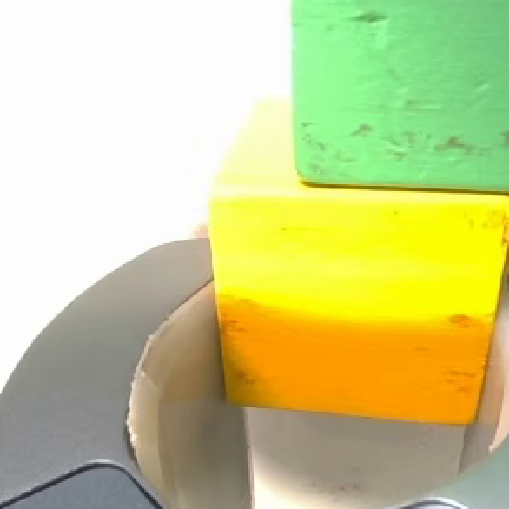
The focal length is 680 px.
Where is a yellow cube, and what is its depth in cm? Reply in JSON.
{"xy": [355, 310], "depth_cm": 9.5}
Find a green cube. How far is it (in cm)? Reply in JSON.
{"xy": [476, 42], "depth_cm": 7.6}
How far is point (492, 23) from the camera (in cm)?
7.4
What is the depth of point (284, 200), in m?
0.089
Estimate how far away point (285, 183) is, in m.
0.090
